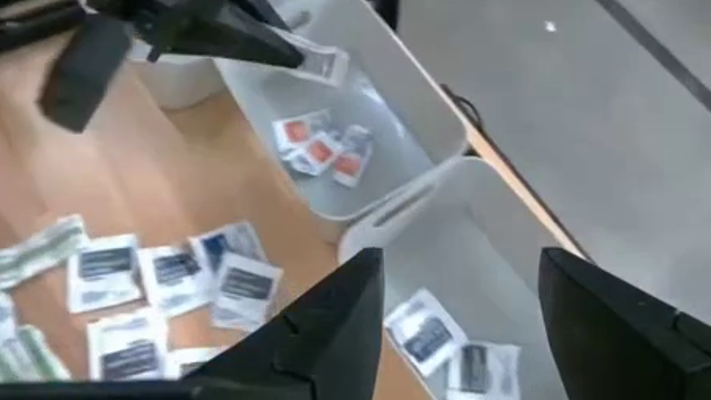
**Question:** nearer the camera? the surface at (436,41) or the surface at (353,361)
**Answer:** the surface at (353,361)

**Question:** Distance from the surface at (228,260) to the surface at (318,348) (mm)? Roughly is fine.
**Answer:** My estimate is 368 millimeters.

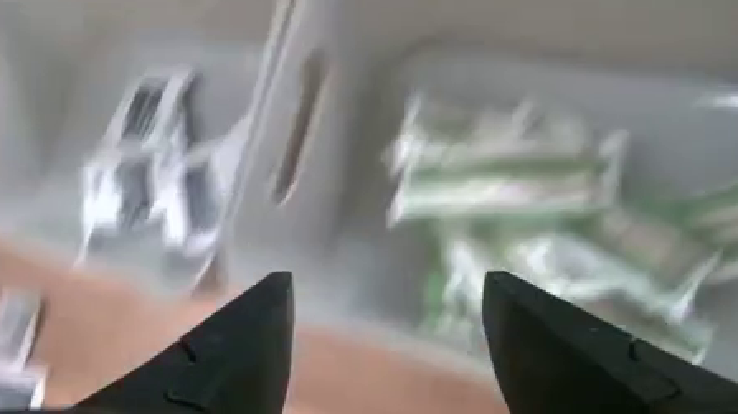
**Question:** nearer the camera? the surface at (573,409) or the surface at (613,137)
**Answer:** the surface at (573,409)

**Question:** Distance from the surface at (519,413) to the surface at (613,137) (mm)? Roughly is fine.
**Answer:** My estimate is 154 millimeters.

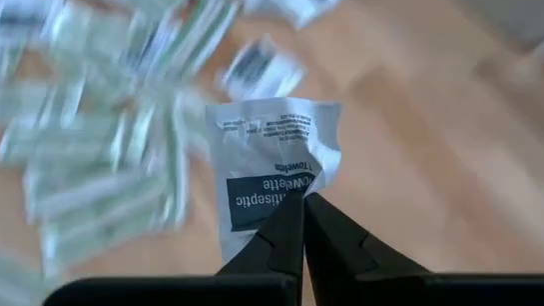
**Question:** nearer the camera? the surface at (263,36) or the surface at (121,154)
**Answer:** the surface at (121,154)

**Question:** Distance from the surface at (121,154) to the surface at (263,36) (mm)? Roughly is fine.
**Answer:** My estimate is 141 millimeters.

